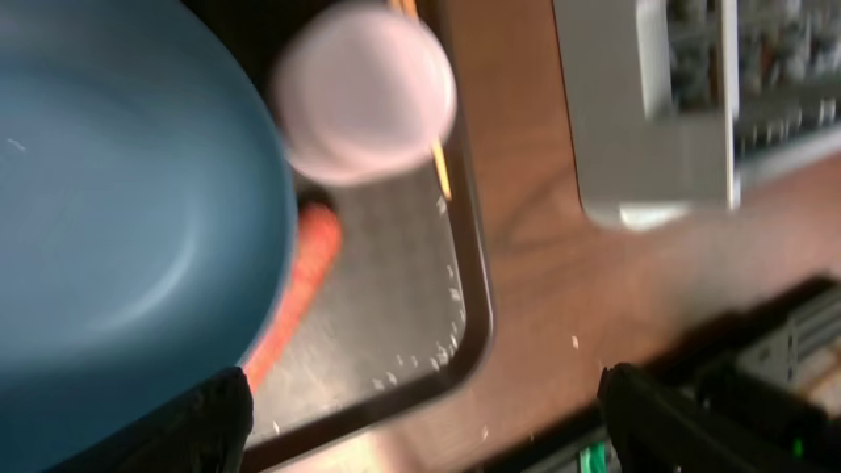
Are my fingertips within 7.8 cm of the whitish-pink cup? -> No.
